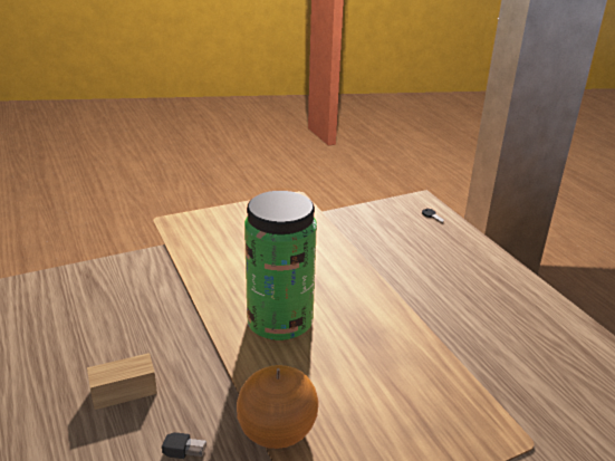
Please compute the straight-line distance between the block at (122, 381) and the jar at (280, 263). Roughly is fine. I get 0.18 m.
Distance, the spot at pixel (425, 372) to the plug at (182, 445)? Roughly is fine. The distance is about 0.25 m.
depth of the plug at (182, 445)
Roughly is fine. It's 0.56 m away.
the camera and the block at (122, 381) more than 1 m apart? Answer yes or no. No
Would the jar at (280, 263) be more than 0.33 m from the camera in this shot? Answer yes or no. Yes
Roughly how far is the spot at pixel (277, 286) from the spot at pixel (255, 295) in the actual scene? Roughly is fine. I'd say 0.03 m.
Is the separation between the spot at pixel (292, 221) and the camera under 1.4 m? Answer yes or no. Yes
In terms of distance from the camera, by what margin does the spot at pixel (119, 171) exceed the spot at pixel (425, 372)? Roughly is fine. Close to 2.19 m.
